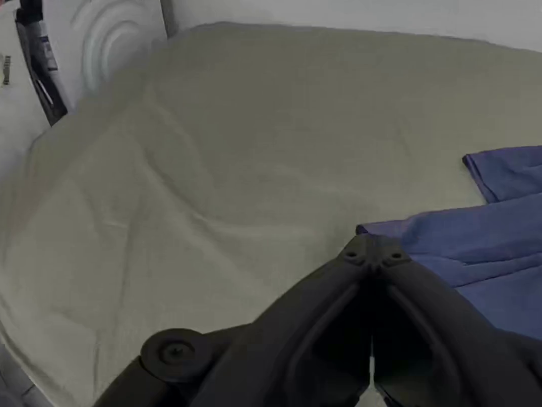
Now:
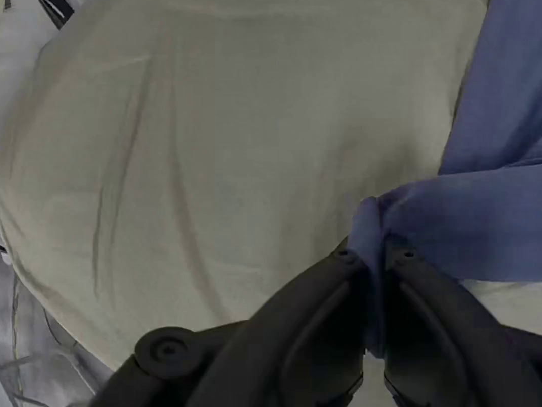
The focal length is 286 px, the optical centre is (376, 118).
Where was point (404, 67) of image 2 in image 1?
hidden
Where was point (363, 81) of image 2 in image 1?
hidden
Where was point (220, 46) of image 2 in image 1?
[187, 248]
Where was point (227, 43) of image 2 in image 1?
[192, 246]
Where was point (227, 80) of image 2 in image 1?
[193, 282]
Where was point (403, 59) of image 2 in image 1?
hidden
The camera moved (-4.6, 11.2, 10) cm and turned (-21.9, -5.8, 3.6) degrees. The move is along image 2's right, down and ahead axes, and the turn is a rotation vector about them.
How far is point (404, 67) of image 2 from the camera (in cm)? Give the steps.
Same point in image 1: hidden, so can't triangulate
Estimated depth: about 19.5 cm
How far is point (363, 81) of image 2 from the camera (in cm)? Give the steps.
Same point in image 1: hidden, so can't triangulate
Estimated depth: about 18.9 cm
